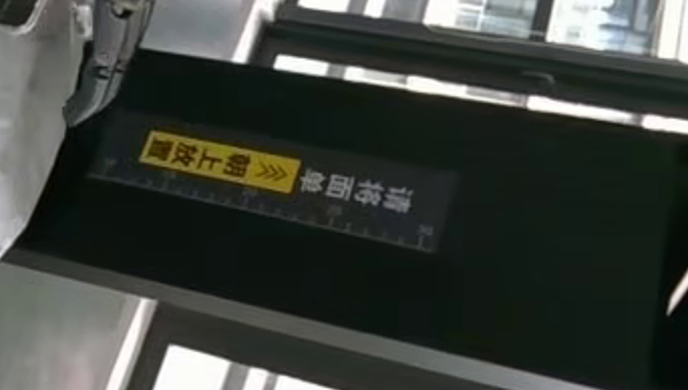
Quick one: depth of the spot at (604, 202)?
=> Looks like 46.9 cm.
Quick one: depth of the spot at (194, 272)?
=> Looks like 46.7 cm.
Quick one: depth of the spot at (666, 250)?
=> Looks like 45.6 cm.
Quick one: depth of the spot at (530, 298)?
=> Looks like 44.9 cm.
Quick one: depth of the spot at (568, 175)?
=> Looks like 47.8 cm.
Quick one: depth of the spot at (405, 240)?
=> Looks like 46.6 cm.
